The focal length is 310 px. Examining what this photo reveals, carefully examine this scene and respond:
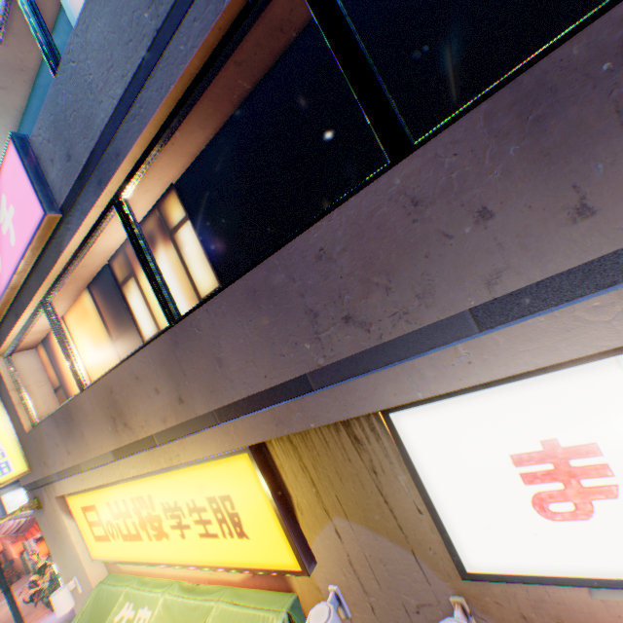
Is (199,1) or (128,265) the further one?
(128,265)

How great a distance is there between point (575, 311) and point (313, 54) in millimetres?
2703

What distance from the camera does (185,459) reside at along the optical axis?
11.6 feet

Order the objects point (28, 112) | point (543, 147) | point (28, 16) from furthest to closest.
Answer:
point (28, 112)
point (28, 16)
point (543, 147)

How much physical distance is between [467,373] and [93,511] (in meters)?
6.88

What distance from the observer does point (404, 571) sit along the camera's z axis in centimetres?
270

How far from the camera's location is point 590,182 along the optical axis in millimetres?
1429

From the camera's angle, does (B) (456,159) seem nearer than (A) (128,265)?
Yes

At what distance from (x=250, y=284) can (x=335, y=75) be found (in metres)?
1.84

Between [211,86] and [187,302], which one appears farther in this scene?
[187,302]

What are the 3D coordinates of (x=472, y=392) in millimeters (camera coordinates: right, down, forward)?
(1020, 514, 1972)

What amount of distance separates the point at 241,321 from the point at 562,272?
2188 millimetres

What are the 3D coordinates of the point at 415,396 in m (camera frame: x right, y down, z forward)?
(0.68, 0.56, 2.04)

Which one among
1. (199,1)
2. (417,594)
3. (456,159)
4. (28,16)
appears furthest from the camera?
(28,16)

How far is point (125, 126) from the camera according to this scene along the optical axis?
2945 millimetres

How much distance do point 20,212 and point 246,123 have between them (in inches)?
133

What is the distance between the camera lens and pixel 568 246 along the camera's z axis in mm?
1513

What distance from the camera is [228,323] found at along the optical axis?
2.78 metres

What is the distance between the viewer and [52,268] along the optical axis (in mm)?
4262

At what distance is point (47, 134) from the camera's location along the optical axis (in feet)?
12.0

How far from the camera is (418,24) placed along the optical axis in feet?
7.19

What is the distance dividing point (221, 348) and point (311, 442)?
1220mm

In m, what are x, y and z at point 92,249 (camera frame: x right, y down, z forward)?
(-2.97, -0.84, 4.23)
